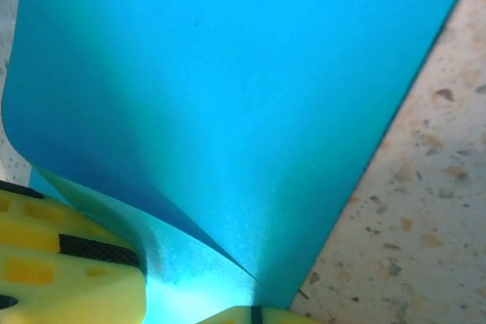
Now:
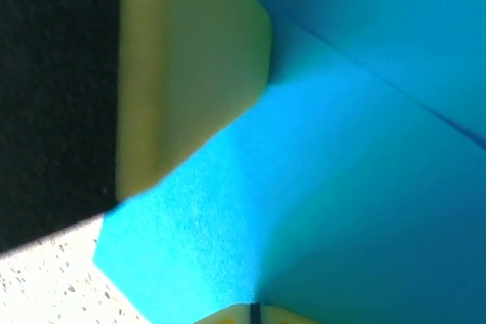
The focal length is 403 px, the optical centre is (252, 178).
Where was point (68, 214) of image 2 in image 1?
moved
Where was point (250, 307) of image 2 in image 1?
on the gripper
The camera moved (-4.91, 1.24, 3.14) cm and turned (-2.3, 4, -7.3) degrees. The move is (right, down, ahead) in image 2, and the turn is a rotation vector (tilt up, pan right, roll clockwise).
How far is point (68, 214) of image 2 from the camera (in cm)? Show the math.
In image 1: it moved, so can't triangulate
Depth by eye ≈ 4.4 cm
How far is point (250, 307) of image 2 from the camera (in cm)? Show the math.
In image 1: it moves with the camera, so can't triangulate
Depth by eye ≈ 8.7 cm
